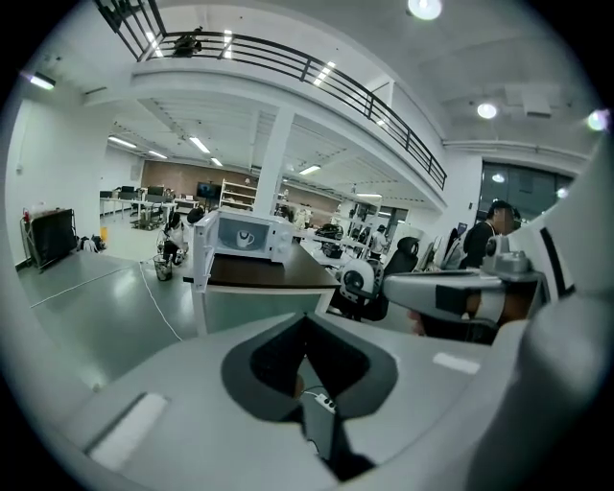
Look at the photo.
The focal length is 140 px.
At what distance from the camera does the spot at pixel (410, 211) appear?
480.6 cm
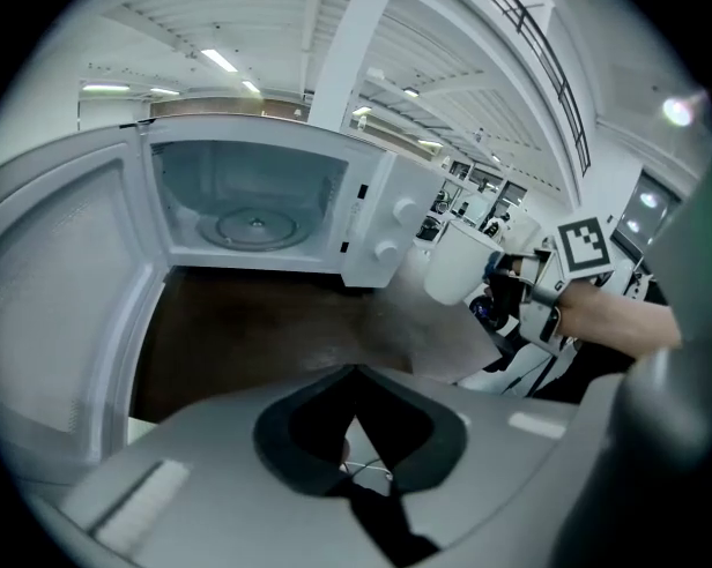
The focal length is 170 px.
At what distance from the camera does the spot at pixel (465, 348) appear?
32.3 cm
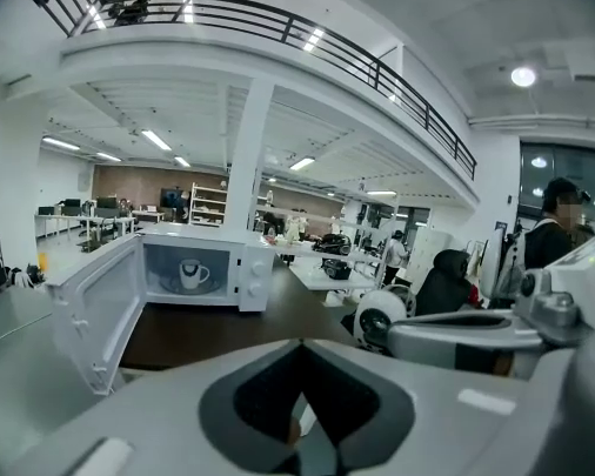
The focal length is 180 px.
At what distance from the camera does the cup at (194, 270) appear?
53.6 cm
